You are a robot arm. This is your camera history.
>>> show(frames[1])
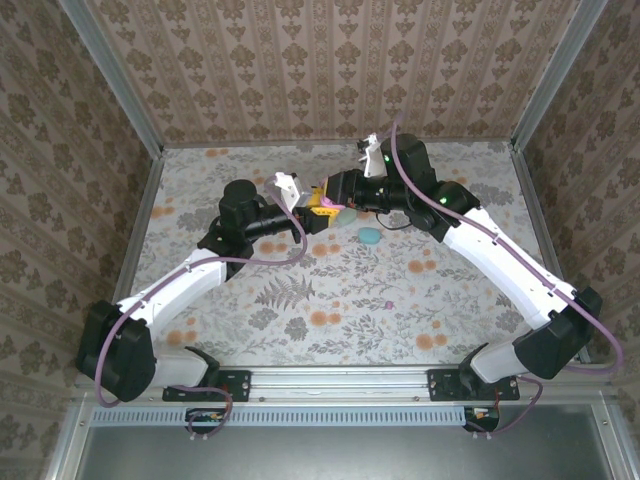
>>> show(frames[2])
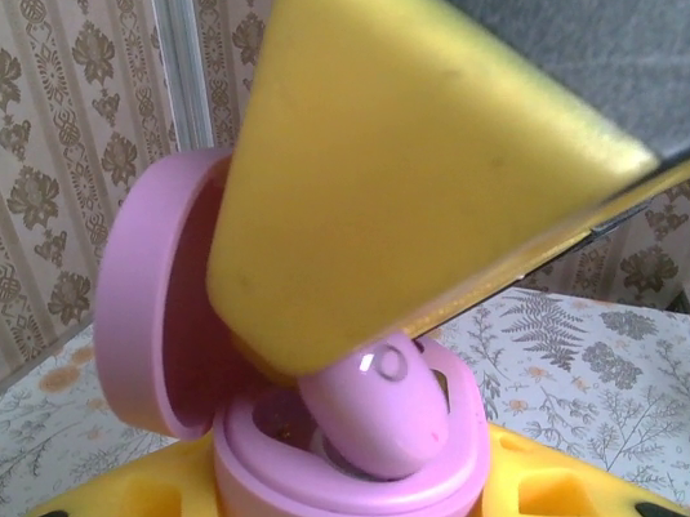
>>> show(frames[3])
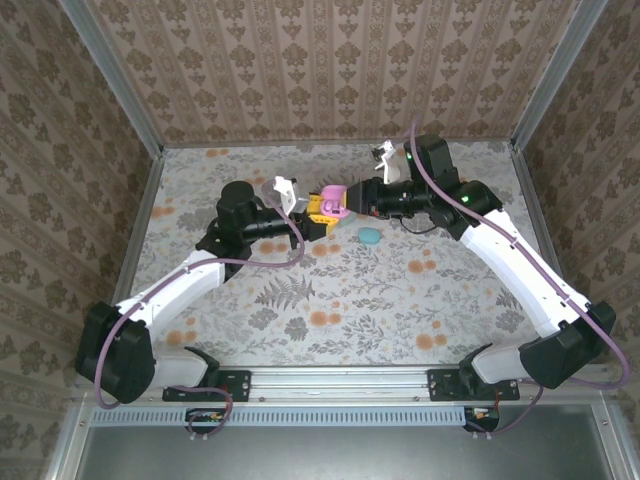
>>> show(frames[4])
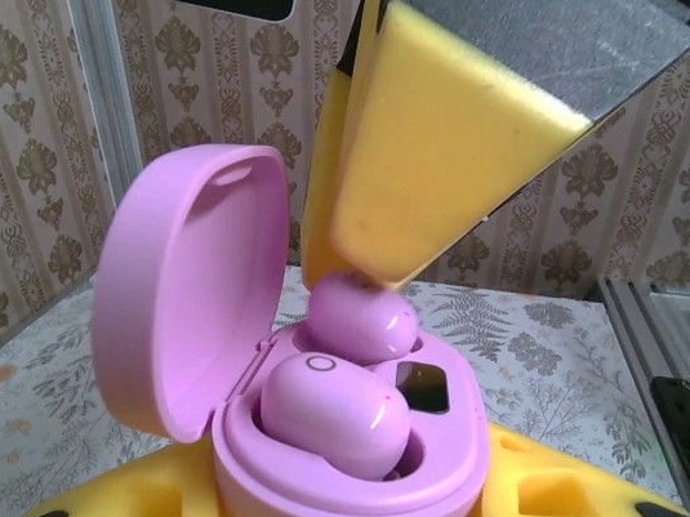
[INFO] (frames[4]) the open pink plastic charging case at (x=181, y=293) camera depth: 76 mm
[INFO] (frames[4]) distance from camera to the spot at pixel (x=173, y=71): 713 mm
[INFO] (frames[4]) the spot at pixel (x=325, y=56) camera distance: 657 mm
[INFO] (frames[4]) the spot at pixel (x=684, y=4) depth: 95 mm
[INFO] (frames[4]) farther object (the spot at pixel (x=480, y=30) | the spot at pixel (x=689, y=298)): the spot at pixel (x=689, y=298)
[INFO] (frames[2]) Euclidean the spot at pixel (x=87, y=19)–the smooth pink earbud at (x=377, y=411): 696 mm
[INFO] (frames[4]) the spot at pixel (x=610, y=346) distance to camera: 585 mm
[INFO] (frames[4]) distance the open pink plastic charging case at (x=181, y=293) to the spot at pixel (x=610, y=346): 618 mm
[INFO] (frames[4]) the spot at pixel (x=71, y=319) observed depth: 622 mm
